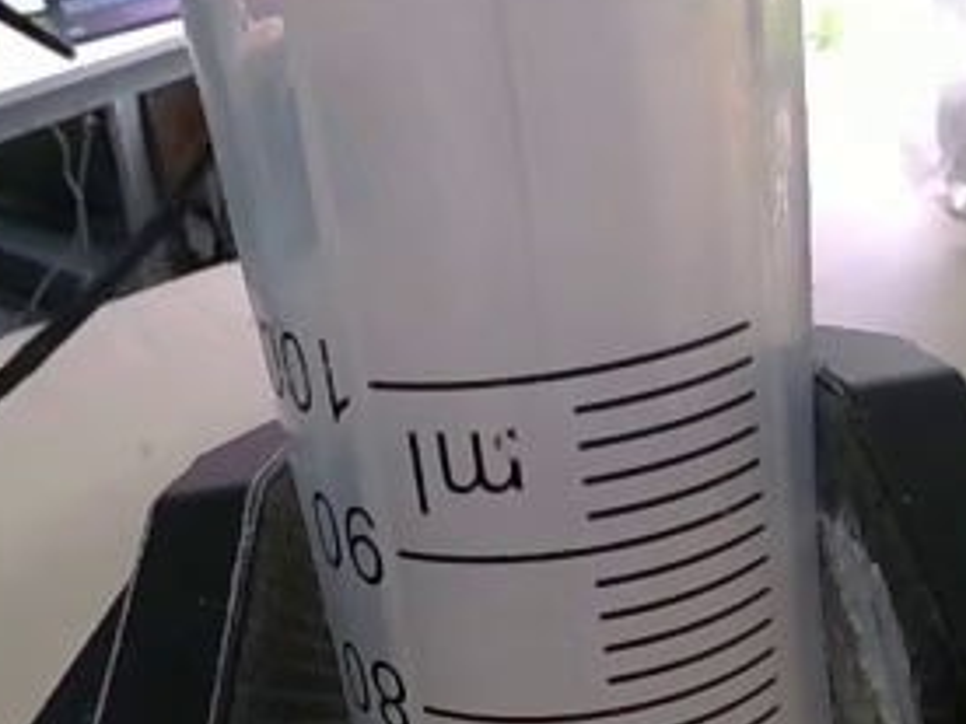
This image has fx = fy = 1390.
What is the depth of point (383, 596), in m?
0.081
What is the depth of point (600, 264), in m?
0.073
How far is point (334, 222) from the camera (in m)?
0.075
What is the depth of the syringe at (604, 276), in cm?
8.0
